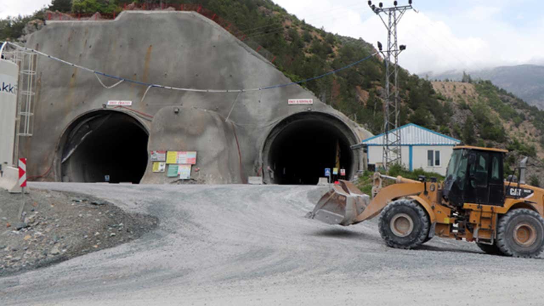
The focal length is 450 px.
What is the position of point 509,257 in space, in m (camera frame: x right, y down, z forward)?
(4.84, 2.14, 9.12)

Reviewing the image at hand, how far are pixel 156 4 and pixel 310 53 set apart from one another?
30608 mm

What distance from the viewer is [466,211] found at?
9.74 meters

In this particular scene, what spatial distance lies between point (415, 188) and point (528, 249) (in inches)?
102

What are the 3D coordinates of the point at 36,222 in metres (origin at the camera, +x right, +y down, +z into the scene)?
(-5.75, 1.71, 10.92)

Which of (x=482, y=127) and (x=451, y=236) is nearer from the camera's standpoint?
(x=451, y=236)

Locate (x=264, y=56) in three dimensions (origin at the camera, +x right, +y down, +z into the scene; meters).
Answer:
(-0.54, -7.41, 34.44)

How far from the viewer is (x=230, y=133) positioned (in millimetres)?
30344

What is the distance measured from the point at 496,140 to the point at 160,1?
57.4 metres

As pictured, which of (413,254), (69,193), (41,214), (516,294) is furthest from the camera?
(69,193)

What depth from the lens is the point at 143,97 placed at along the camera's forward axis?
31.9 metres

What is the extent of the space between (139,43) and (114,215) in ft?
76.7

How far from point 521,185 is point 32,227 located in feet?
36.7

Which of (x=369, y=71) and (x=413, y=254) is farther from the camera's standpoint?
(x=369, y=71)

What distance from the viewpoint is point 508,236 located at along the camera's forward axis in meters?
9.39

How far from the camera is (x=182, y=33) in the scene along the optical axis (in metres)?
32.7

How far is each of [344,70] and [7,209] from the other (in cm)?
6218

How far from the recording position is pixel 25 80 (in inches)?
1294

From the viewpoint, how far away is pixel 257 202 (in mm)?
16891

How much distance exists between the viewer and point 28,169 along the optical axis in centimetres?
3150

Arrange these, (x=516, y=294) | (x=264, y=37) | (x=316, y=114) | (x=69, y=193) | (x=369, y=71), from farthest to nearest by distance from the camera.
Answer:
(x=369, y=71), (x=264, y=37), (x=316, y=114), (x=69, y=193), (x=516, y=294)

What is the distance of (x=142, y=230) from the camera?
11.8m
